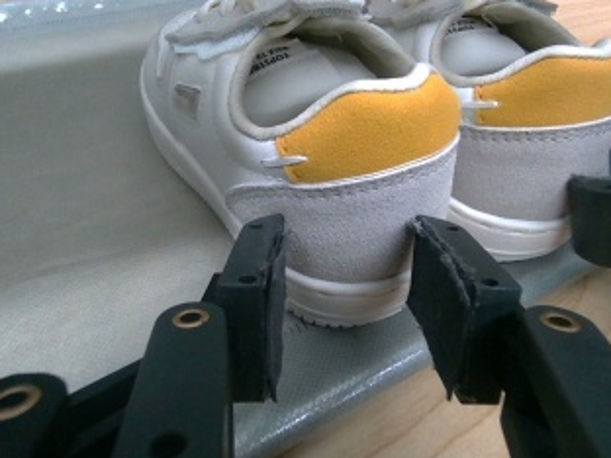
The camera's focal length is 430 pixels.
### I'm trying to figure out if point (376, 59) or point (136, 36) is closer to the camera. Which?
Options: point (376, 59) | point (136, 36)
point (376, 59)

### Length of the straight line joining point (376, 59) and point (292, 415)?
Options: 17 cm | 6 cm | 10 cm | 28 cm
10 cm

### Determine whether point (267, 247) is located at a distance greater than 4 cm from the camera.
Options: No | Yes
Yes

### how far away is point (292, 415) from the camera in this shot
Options: 11 cm | 23 cm | 47 cm
11 cm

### how far apart point (439, 251) and point (136, 36)
Options: 10 cm | 21 cm
21 cm

### Give me the depth of point (402, 179).
Options: 15 cm | 10 cm
10 cm

### In three-dimensional space, how far apart are point (402, 179) and point (267, 247)?
Options: 4 cm | 2 cm
4 cm

